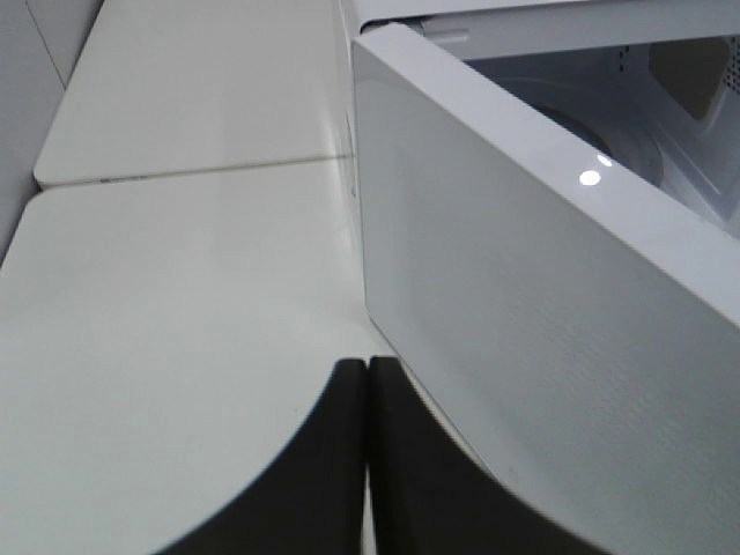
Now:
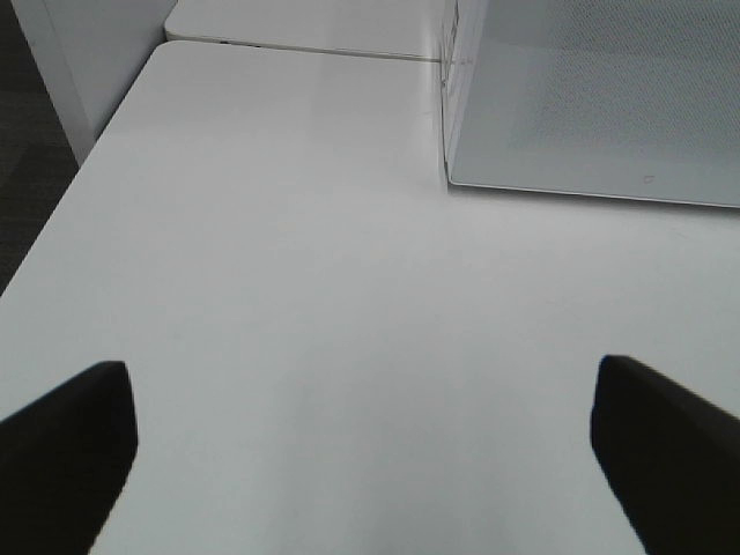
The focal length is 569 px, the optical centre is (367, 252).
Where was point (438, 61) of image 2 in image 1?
[345, 158]
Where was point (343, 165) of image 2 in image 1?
[260, 316]
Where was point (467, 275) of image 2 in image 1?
hidden
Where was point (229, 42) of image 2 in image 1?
[110, 179]
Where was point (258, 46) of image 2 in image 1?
[144, 178]
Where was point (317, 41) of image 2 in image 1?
[209, 158]
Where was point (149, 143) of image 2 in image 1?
[30, 337]
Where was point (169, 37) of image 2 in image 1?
[42, 186]
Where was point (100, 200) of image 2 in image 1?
out of view
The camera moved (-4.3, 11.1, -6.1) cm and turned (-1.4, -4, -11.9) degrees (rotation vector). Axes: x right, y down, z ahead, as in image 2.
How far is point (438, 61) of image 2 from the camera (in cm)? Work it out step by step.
Match in image 1: (345, 158)
Lens distortion: small
Without the rotation = (345, 158) rotated by (1.4, 4, 11.9) degrees = (406, 145)
Parallax in y = 145 - 61 = 84 px
Pixels from centre = 145 - 252 = -107 px
Depth = (focal length · move down - pixels from centre · move ahead) / parallax = (569 · 11.1 - (-107) · (-6.1)) / 84 = (6315.9 - 652.7) / 84 = 5663.2 / 84 = 67.4 cm
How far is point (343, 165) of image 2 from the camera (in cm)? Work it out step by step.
Match in image 1: (260, 316)
Lens distortion: small
Without the rotation = (260, 316) rotated by (1.4, 4, 11.9) degrees = (291, 282)
Parallax in y = 282 - 165 = 117 px
Pixels from centre = 282 - 252 = 30 px
Depth = (focal length · move down - pixels from centre · move ahead) / parallax = (569 · 11.1 - 30 · (-6.1)) / 117 = (6315.9 - (-183)) / 117 = 6498.9 / 117 = 55.5 cm
